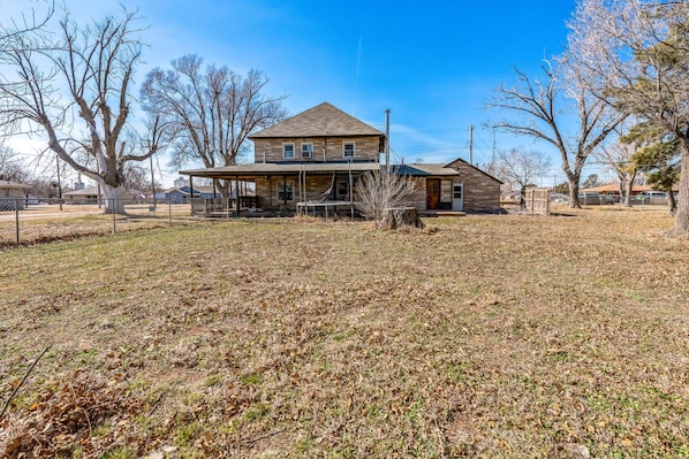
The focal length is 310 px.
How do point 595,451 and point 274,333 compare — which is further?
point 274,333

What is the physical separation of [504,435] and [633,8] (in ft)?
35.9

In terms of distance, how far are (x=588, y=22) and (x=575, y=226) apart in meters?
7.72

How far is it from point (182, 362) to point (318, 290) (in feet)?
7.53

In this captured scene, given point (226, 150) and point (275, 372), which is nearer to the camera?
point (275, 372)

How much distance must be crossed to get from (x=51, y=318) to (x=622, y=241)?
12.9 metres

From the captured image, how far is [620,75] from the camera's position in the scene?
8288 millimetres

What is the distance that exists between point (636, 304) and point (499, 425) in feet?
12.0

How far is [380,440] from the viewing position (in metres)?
2.01

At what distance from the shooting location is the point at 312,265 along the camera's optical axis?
662cm

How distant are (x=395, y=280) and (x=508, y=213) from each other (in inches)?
676

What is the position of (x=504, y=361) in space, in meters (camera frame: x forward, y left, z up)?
(2.86, -1.46, -1.21)

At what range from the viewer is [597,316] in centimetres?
380

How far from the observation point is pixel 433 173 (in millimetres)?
19662

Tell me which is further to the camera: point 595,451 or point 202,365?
point 202,365

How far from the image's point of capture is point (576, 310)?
13.2 ft

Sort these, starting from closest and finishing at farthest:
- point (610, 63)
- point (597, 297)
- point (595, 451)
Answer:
1. point (595, 451)
2. point (597, 297)
3. point (610, 63)

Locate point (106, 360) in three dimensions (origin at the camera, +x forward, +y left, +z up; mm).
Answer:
(2973, 2180, -1201)

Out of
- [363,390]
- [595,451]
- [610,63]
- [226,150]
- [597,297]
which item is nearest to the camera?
[595,451]

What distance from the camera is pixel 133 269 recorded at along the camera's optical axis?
20.8 feet

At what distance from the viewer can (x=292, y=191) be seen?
66.8ft

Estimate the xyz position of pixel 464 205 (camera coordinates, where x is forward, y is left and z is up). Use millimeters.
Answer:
(21209, -8240, 1678)

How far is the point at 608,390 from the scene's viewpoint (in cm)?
242
